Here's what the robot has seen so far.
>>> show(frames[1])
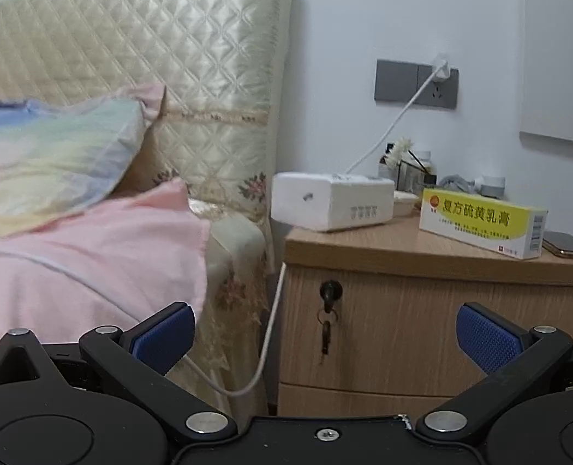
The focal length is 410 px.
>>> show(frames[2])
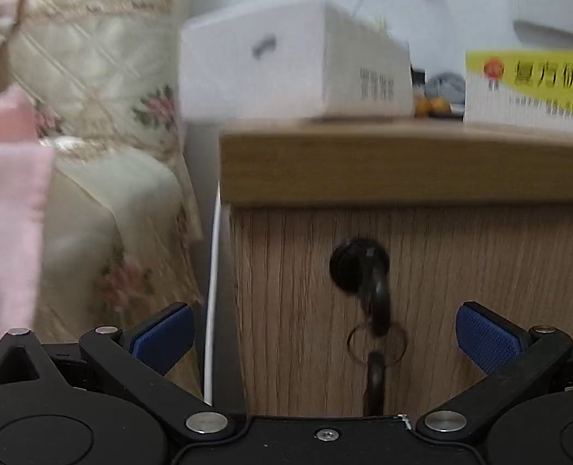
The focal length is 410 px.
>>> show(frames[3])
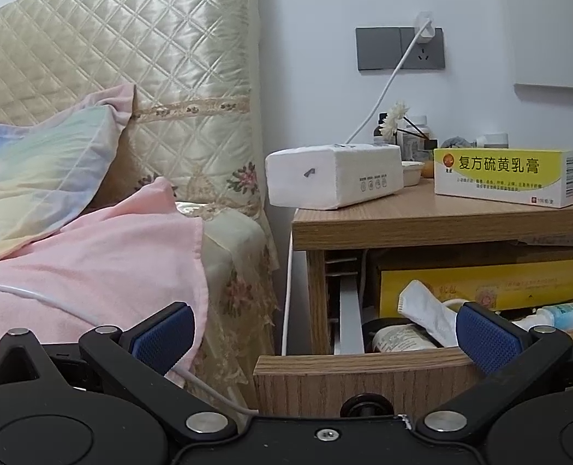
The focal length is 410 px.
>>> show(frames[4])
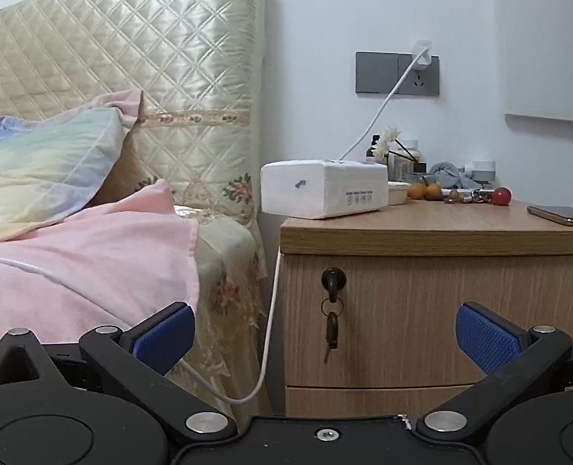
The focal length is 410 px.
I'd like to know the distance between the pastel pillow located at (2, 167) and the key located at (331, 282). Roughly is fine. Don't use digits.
four hundred sixty-four millimetres
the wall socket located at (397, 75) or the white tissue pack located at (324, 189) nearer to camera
the white tissue pack
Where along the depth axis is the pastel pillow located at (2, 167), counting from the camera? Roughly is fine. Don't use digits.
four hundred fifty-seven millimetres
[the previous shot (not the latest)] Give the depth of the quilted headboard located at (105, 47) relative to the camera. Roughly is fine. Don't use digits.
six hundred twenty-two millimetres
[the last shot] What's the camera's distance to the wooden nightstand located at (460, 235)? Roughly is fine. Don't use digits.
three hundred forty-one millimetres
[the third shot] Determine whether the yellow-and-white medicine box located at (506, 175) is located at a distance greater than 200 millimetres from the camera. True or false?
true
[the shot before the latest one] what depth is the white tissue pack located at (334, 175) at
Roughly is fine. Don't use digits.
three hundred fifty-five millimetres
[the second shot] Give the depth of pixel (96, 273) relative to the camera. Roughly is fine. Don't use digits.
two hundred ten millimetres
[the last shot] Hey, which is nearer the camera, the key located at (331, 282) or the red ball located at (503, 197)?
the key
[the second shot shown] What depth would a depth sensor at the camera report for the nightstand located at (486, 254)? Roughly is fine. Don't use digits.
one hundred forty-eight millimetres
